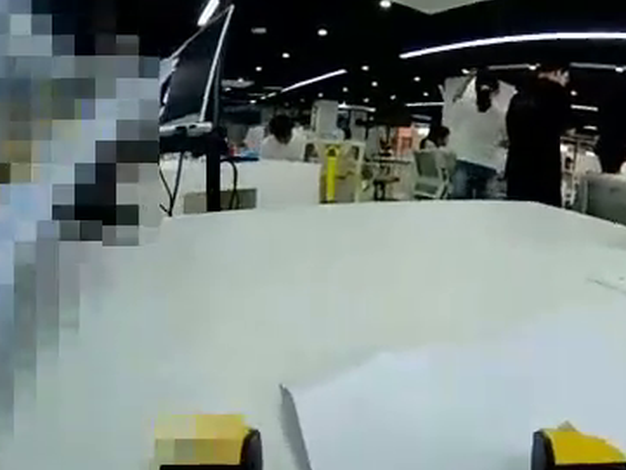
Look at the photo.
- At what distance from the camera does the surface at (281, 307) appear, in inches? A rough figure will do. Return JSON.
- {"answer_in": 9}
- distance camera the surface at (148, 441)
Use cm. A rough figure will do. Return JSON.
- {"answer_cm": 12}
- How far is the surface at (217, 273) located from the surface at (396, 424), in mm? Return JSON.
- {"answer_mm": 212}
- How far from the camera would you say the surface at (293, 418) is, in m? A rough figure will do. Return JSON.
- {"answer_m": 0.13}
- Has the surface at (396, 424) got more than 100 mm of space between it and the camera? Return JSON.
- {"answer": true}
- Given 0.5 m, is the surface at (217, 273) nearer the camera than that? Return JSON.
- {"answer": true}
